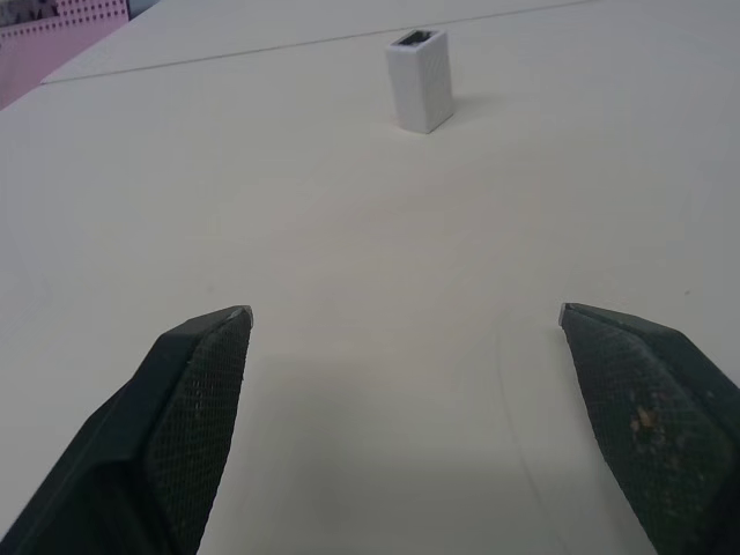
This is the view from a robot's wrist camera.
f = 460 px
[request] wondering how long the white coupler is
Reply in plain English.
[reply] Along its longest axis, the white coupler measures 46 mm.
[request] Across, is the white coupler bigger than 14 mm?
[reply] Yes
